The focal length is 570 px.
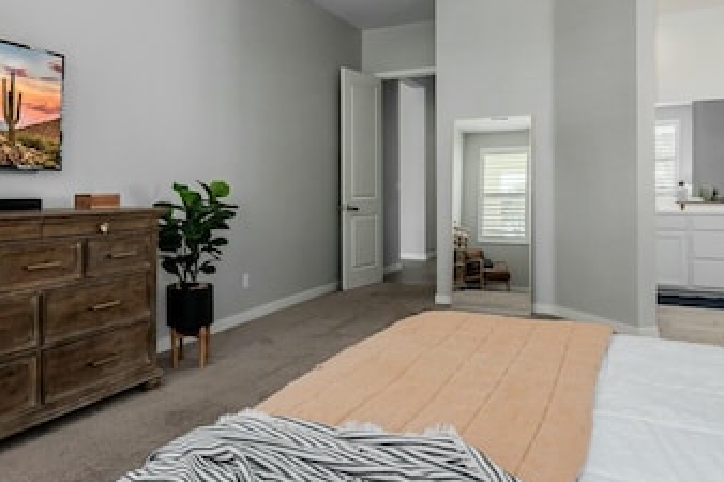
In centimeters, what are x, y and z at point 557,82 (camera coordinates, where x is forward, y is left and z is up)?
(520, -168, 141)

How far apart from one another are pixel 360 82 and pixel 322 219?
161 centimetres

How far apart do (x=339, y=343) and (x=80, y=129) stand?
2.26 meters

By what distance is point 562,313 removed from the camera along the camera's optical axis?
17.6ft

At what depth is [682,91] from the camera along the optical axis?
6.41 meters

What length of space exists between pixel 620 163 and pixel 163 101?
137 inches

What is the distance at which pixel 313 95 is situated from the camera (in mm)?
5706

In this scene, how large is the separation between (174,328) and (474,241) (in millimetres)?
3086

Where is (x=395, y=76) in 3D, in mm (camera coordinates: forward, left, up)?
(6788, -361, 1986)

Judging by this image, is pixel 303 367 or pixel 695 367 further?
pixel 303 367

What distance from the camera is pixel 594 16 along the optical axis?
4809 mm

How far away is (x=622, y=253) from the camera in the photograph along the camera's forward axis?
475cm

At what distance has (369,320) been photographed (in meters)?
4.95

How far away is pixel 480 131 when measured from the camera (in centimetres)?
555

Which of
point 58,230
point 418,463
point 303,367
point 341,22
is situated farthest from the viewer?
point 341,22

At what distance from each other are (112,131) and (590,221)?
3.82 metres

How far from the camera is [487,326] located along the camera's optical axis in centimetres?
239

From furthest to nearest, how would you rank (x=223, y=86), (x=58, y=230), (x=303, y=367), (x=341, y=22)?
(x=341, y=22), (x=223, y=86), (x=303, y=367), (x=58, y=230)

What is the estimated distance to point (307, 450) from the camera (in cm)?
108

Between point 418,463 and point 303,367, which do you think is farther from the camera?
point 303,367

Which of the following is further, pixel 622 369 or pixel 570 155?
pixel 570 155

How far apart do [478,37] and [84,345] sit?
4413mm

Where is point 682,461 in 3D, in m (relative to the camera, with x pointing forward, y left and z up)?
(1.33, -0.64, -0.45)
